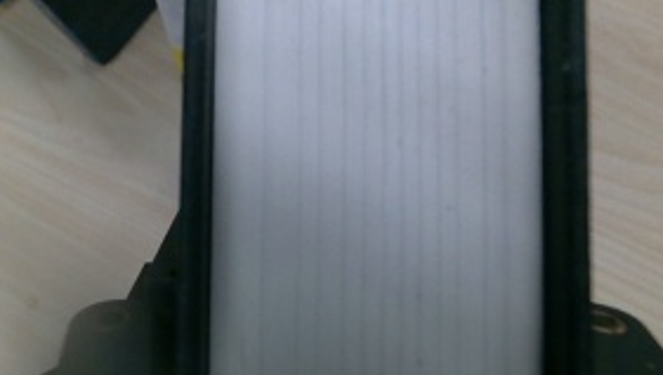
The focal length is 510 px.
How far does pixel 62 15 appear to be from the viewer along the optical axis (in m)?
0.202

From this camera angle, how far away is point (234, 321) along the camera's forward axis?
6.1 centimetres

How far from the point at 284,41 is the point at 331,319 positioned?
34 millimetres

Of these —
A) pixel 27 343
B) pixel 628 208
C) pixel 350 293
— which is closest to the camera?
pixel 350 293

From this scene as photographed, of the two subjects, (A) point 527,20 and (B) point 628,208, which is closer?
(A) point 527,20

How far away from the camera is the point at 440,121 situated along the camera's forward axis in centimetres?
6.3

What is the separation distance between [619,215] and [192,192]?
0.274 metres

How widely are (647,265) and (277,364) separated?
0.275 meters

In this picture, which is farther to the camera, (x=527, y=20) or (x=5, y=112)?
(x=5, y=112)

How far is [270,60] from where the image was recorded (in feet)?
0.205

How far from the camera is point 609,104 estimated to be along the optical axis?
285 millimetres

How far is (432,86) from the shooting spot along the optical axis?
0.064 meters

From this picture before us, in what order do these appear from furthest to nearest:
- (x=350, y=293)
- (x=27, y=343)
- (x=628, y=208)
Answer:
(x=628, y=208), (x=27, y=343), (x=350, y=293)

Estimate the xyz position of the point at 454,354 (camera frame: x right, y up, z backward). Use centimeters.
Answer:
(1.5, -2.0, -6.3)

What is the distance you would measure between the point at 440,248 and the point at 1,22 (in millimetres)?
279

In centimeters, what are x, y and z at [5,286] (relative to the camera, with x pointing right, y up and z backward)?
(-16.3, -5.0, -23.9)

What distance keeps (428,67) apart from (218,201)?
1.18 inches

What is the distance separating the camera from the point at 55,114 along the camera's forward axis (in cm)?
25.0

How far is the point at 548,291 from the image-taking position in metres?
0.063

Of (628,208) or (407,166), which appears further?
(628,208)

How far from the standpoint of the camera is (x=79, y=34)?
0.722 ft

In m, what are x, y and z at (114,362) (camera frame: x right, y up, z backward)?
(-0.027, -0.022, -0.061)

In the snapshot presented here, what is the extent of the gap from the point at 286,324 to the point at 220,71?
0.104 feet
